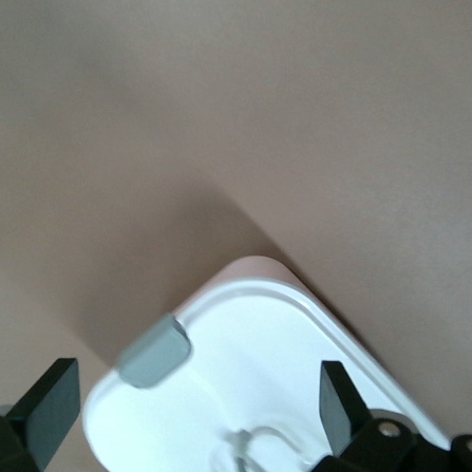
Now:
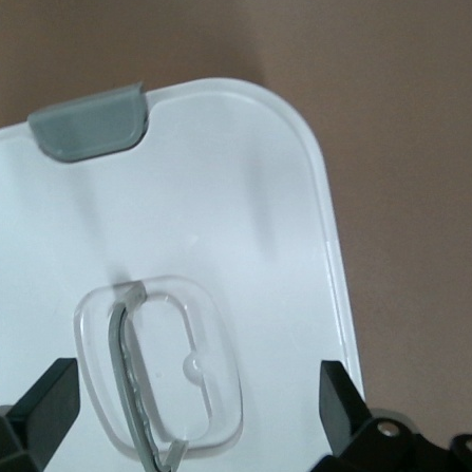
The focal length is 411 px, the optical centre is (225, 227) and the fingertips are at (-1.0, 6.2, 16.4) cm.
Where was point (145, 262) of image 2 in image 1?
[237, 417]
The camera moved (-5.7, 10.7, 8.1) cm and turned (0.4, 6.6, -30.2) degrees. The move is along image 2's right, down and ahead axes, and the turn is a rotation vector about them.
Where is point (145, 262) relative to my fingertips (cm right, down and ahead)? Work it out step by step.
Match in image 1: (237, 417)
Lens distortion: small
Corrected for the turn = (237, 417) rotated by (-0.4, -6.6, 30.2) degrees = (92, 391)
Disparity in y = 391 − 262 = 129 px
Pixels from centre = 391 − 227 = 164 px
Depth = (focal length × move down − pixels from centre × move ahead) ÷ disparity = (411 × 10.7 − 164 × 8.1) ÷ 129 = (4397.7 − 1328.4) ÷ 129 = 3069.3 ÷ 129 = 23.8 cm
Right of the camera = (x − centre x) × depth ÷ focal length = (145 − 225) × 23.8 ÷ 411 = -4.6 cm
Down from the camera = (y − centre y) × depth ÷ focal length = (262 − 227) × 23.8 ÷ 411 = 2.0 cm
Offset = (right, down, depth) − fingertips = (-4.6, 2.0, 23.8) − (-1.0, 6.2, 16.4) = (-3.6, -4.2, 7.4) cm
Is that point where the fingertips would close? no
